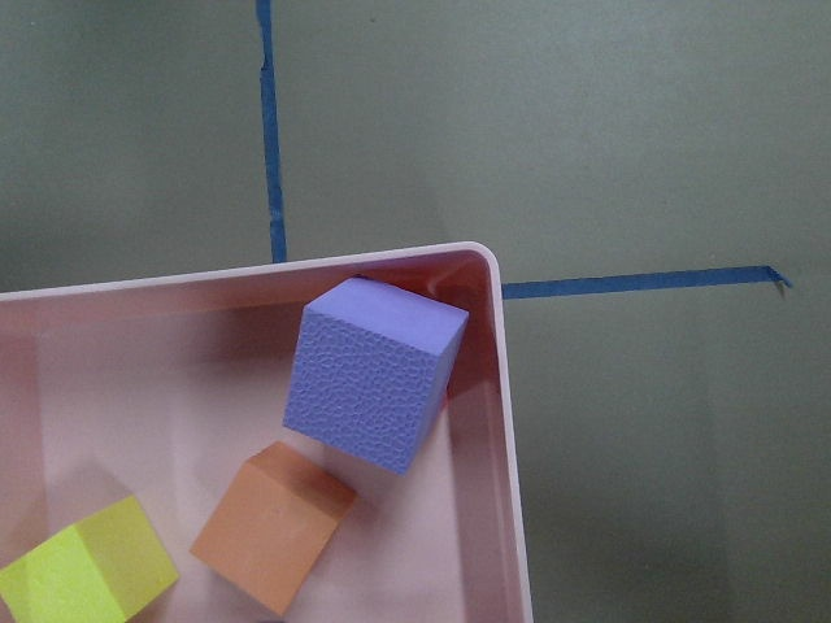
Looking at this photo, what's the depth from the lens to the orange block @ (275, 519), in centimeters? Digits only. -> 33.0
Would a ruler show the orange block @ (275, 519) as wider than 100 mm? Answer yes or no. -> no
